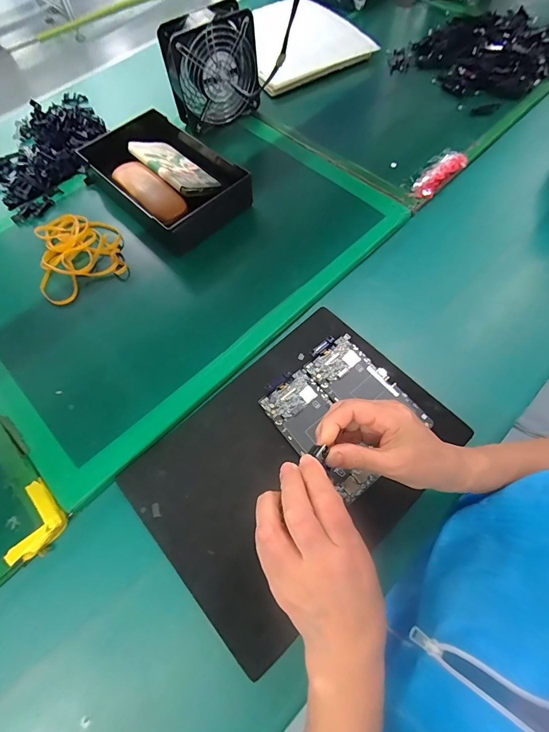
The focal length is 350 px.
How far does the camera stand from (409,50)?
0.718 meters

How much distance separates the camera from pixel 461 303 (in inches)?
21.92

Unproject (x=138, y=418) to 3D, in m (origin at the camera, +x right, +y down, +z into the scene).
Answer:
(-0.171, 0.067, 0.437)

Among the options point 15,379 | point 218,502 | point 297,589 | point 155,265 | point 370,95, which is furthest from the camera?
point 370,95

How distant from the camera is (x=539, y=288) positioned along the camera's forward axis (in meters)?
0.555

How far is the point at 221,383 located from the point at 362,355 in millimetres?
187

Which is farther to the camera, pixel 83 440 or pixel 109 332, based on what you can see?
pixel 109 332

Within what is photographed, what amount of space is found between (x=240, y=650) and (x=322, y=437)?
23.4 centimetres

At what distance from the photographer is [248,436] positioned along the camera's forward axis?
1.399 feet

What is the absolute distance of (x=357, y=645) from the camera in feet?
0.729

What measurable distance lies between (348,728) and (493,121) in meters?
0.849

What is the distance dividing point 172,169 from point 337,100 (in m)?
0.385

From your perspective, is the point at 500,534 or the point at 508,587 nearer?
the point at 508,587

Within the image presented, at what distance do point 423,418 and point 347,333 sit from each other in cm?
14.4

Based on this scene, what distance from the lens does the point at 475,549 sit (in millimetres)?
293

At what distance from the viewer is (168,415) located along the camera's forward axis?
1.439 feet

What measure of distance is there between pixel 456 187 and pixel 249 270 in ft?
1.211

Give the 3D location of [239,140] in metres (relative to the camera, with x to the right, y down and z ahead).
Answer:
(-0.066, -0.424, 0.655)

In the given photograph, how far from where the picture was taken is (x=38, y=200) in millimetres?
579

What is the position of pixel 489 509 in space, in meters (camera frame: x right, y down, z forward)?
(0.187, 0.124, 0.304)

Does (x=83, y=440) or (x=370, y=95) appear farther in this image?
(x=370, y=95)

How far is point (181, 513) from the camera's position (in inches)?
15.23

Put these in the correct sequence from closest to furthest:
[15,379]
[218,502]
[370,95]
1. [218,502]
2. [15,379]
3. [370,95]
